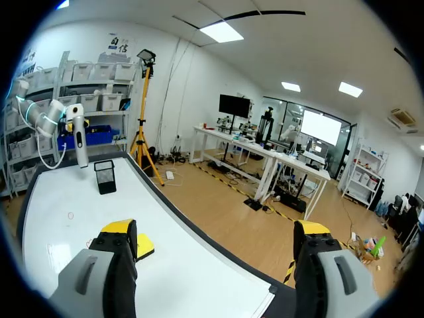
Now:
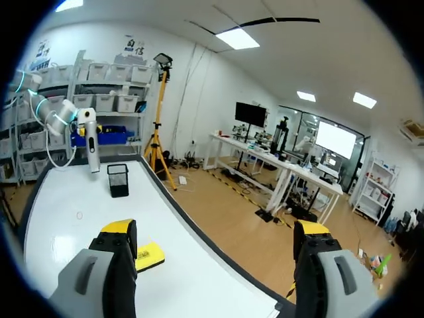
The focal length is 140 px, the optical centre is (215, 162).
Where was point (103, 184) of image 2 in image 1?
[91, 183]
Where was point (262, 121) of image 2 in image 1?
[246, 112]
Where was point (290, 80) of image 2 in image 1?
[274, 71]
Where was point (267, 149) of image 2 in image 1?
[253, 139]
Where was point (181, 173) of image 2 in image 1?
[168, 168]
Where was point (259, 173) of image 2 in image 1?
[245, 164]
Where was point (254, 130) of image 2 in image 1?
[239, 122]
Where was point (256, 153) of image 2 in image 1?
[241, 143]
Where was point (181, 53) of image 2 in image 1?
[165, 49]
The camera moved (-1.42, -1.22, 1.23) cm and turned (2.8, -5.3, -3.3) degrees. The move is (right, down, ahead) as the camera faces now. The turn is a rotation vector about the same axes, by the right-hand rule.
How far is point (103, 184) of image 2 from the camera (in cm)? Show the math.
Match in image 1: (91, 183)
Lens distortion: too large to triangulate
Depth ~ 42.3 cm
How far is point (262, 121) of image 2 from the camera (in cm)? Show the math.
Match in image 1: (246, 112)
Lens distortion: small
Corrected for the turn = (246, 112) rotated by (-2.8, 5.3, 3.3) degrees = (262, 121)
Parallax in x = 262 - 262 = 0 px, too small to triangulate
Depth ~ 228.1 cm
